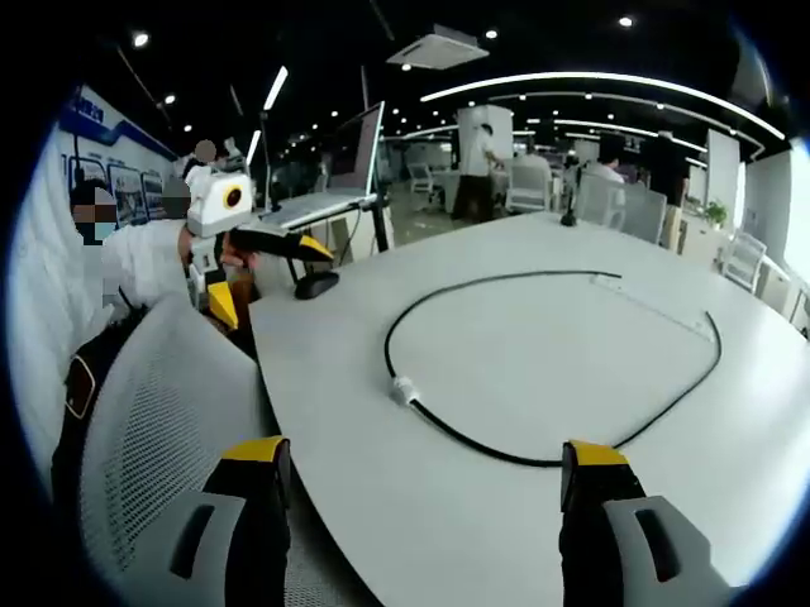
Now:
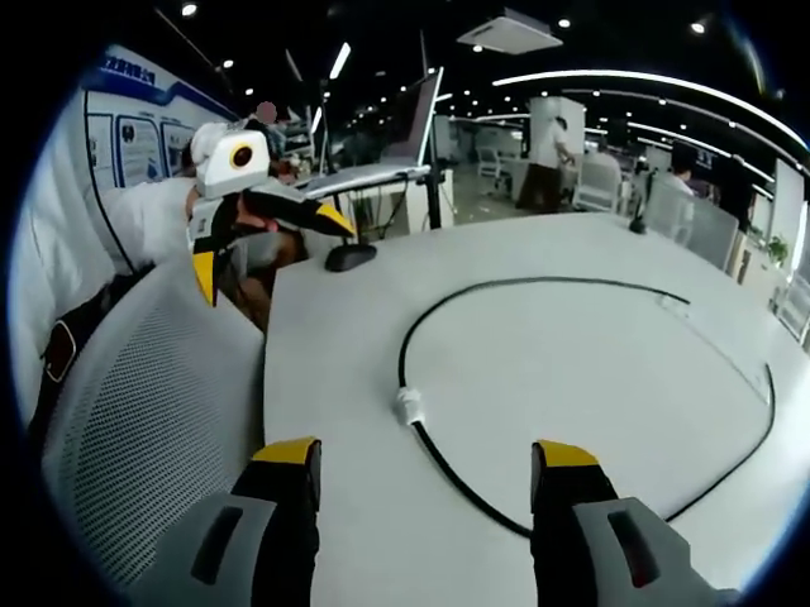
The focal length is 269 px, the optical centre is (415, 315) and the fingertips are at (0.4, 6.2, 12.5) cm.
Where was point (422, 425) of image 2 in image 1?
[418, 402]
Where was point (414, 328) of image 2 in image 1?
[391, 332]
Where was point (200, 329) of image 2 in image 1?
[203, 362]
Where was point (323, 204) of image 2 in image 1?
[302, 236]
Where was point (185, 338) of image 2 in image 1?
[194, 370]
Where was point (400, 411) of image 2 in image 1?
[397, 396]
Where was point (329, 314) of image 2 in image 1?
[312, 334]
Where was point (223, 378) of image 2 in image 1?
[233, 402]
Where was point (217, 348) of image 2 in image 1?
[220, 377]
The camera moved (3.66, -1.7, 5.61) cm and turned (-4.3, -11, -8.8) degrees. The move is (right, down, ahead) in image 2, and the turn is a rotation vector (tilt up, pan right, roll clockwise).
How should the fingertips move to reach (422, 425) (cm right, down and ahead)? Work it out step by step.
In image 1: (418, 402)
Lens distortion: too large to triangulate
Estimated depth: about 20.2 cm
Right of the camera: about 0.5 cm
Down from the camera: about 8.8 cm
From the fingertips = (right, down, depth) - fingertips = (0.5, 8.8, 20.2) - (0.4, 6.2, 12.5) = (0.1, 2.6, 7.7) cm
Between the fingers? no
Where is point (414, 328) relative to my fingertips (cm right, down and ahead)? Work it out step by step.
In image 1: (391, 332)
Lens distortion: small
Corrected for the turn = (391, 332) rotated by (4.3, 11, 8.8) degrees = (442, 312)
Shift in x = 442 - 414 = 28 px
Pixels from centre = 442 - 415 = 27 px
Depth = (focal length * move right - pixels from centre * move ahead) / shift = (269 * 3.66 - 27 * 5.61) / 28 = (984.54 - 151.47) / 28 = 833.07 / 28 = 29.8 cm
Right of the camera = (x - centre x) * depth / focal length = (414 - 415) * 29.8 / 269 = -0.1 cm
Down from the camera = (y - centre y) * depth / focal length = (328 - 315) * 29.8 / 269 = 1.4 cm
From the fingertips = (right, down, depth) - fingertips = (-0.1, 1.4, 29.8) - (0.4, 6.2, 12.5) = (-0.5, -4.8, 17.3) cm
Between the fingers? no
